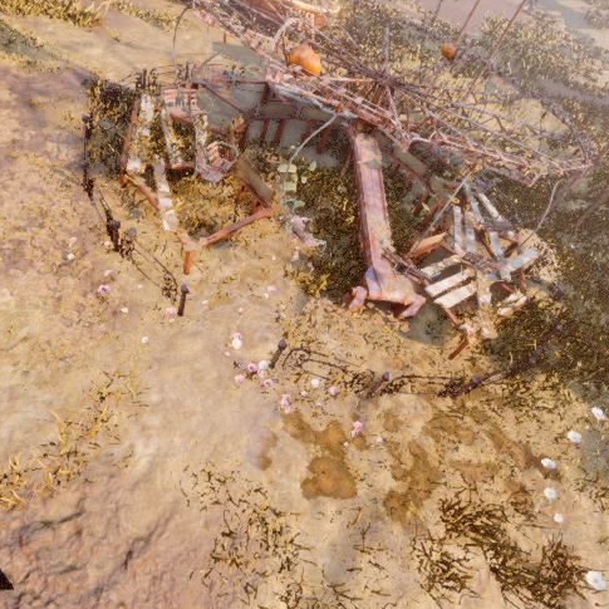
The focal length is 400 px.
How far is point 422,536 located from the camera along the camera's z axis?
6312 mm

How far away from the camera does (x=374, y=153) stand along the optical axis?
10.9 m

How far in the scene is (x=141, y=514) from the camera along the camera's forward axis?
5125 millimetres

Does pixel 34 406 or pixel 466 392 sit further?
pixel 466 392

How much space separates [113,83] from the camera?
11761 millimetres

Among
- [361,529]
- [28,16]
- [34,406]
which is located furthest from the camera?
[28,16]

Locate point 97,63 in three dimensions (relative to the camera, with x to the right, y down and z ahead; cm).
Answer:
(-698, -808, 1317)

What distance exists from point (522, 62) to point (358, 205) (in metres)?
31.2

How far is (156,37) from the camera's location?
1664 cm

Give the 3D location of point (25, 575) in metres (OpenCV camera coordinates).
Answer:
(-3.32, 3.23, 4.53)

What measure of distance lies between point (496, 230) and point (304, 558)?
31.5 ft

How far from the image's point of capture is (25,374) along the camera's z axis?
5.74 meters

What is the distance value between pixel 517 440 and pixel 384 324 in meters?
3.50

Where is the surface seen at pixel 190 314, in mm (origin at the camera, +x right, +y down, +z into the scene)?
(-2205, 195, 7548)

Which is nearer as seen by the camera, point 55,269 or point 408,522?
point 408,522

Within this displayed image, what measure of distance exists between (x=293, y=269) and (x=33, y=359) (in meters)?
5.56

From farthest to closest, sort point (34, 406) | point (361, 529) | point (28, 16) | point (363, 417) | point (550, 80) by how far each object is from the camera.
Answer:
1. point (550, 80)
2. point (28, 16)
3. point (363, 417)
4. point (361, 529)
5. point (34, 406)

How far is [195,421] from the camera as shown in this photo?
6207 millimetres

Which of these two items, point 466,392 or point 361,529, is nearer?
point 361,529

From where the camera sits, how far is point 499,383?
9.10 meters

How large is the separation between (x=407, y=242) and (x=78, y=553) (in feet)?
32.9

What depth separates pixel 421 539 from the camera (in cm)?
614

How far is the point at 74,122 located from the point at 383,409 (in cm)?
1054
